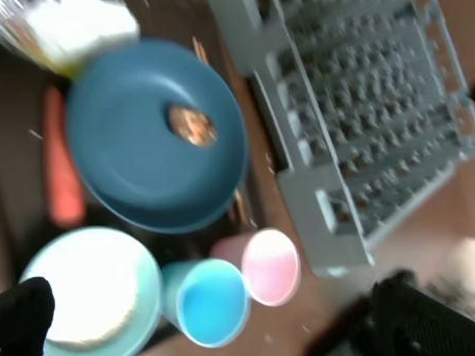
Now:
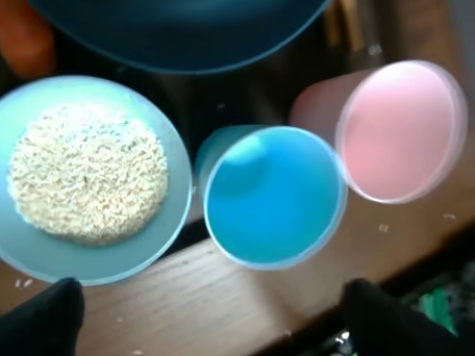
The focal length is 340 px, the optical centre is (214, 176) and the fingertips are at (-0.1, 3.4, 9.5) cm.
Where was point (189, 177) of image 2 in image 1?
[157, 295]
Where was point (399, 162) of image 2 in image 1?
[272, 281]
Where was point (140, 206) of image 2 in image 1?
[120, 320]
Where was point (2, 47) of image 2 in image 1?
[56, 210]
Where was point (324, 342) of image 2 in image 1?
out of view
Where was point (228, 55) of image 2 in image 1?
[174, 223]
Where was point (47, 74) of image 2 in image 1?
[79, 226]
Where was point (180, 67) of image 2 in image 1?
[151, 225]
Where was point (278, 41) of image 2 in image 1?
[200, 219]
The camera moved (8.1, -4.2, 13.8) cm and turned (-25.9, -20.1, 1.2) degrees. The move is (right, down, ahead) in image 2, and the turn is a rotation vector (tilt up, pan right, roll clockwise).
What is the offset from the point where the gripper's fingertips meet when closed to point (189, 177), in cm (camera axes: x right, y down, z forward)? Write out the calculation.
Match in image 1: (157, 295)
Lens distortion: small
Corrected for the turn = (157, 295) rotated by (25.9, 20.1, -1.2) degrees = (280, 135)
Disparity in x = 280 - 189 = 91 px
Pixels from centre = 280 - 214 = 66 px
Depth = (focal length * move right - pixels from centre * move ahead) / disparity = (340 * 8.1 - 66 * 13.8) / 91 = (2754 - 910.8) / 91 = 1843.2 / 91 = 20.3 cm
Right of the camera = (x - centre x) * depth / focal length = (189 - 214) * 20.3 / 340 = -1.5 cm
Down from the camera = (y - centre y) * depth / focal length = (177 - 176) * 20.3 / 340 = 0.1 cm
Offset = (right, down, depth) - fingertips = (-1.5, 0.1, 20.3) - (-0.1, 3.4, 9.5) = (-1.4, -3.3, 10.8) cm
Would closing now pinch that exact spot? no
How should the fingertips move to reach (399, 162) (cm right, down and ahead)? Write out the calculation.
Match in image 1: (272, 281)
Lens distortion: small
Corrected for the turn = (272, 281) rotated by (25.9, 20.1, -1.2) degrees = (406, 123)
Disparity in y = 123 - 162 = -39 px
Pixels from centre = 123 - 176 = -53 px
Depth = (focal length * move down - pixels from centre * move ahead) / disparity = (340 * (-4.2) - (-53) * 13.8) / (-39) = (-1428 - (-731.4)) / (-39) = -696.6 / (-39) = 17.9 cm
Right of the camera = (x - centre x) * depth / focal length = (399 - 214) * 17.9 / 340 = 9.7 cm
Down from the camera = (y - centre y) * depth / focal length = (162 - 176) * 17.9 / 340 = -0.7 cm
Offset = (right, down, depth) - fingertips = (9.7, -0.7, 17.9) - (-0.1, 3.4, 9.5) = (9.8, -4.1, 8.4) cm
Would closing now pinch that exact spot? no
